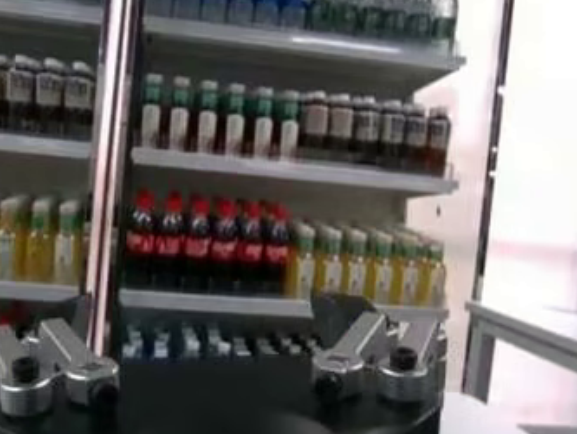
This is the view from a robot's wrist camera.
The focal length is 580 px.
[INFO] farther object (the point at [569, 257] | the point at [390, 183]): The point at [569, 257]
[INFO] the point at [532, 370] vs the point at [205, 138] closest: The point at [205, 138]
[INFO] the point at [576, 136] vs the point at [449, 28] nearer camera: The point at [449, 28]
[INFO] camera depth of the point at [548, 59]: 2.37 m
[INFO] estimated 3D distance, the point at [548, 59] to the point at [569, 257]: 0.78 m
